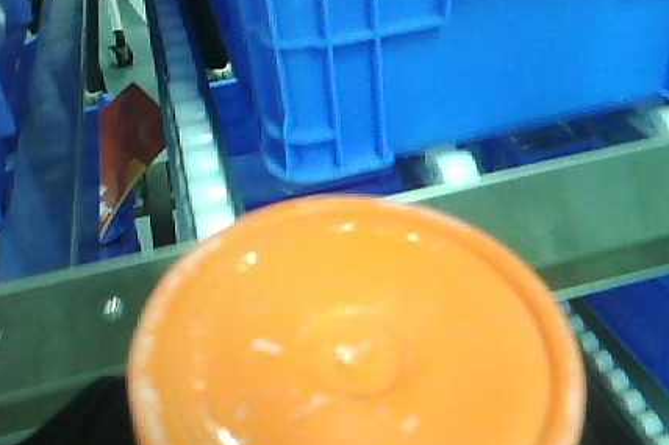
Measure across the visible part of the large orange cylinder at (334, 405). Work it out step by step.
True size: about 4.9 cm
Edges: (130, 405), (585, 405)
Size in pixels = 585 - 130 = 455 px
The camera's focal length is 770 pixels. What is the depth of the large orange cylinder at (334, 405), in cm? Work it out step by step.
Depth = focal length * true size / size in pixels = 770 * 4.9 / 455 = 8.3 cm
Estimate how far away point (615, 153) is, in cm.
42.2
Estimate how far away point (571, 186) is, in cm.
42.1
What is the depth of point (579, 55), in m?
0.464
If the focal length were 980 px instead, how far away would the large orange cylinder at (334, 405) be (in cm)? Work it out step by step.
Depth = focal length * true size / size in pixels = 980 * 4.9 / 455 = 10.6 cm
